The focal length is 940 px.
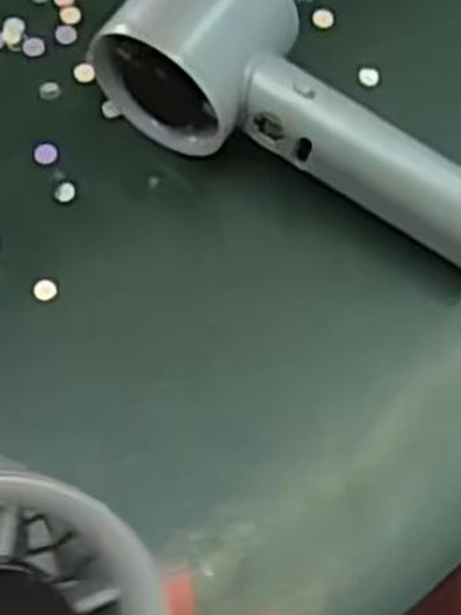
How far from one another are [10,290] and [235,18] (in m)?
0.124

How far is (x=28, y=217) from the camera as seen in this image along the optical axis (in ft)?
1.170

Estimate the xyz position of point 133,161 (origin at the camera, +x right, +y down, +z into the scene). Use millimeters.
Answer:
(-37, -55, 365)

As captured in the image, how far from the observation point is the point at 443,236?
1.088 feet

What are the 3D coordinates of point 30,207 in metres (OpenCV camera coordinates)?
(-0.075, -0.037, 0.358)

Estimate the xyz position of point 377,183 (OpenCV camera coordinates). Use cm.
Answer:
(5.1, -4.3, 33.2)

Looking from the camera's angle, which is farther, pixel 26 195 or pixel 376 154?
pixel 26 195

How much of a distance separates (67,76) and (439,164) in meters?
0.152

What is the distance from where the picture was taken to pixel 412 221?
1.104ft

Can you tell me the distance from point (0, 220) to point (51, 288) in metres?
0.035

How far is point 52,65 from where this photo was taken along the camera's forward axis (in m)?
0.383

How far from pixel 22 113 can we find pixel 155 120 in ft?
0.182

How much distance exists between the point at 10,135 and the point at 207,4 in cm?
9.4

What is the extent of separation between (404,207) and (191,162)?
83 millimetres

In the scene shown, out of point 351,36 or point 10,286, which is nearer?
point 10,286

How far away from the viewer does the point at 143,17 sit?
0.328 metres

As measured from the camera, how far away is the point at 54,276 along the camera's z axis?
347 millimetres

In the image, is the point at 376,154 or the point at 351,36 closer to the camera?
the point at 376,154

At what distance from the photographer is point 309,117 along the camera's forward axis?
1.082 feet

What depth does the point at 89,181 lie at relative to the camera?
363mm

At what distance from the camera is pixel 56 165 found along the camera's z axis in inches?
14.41
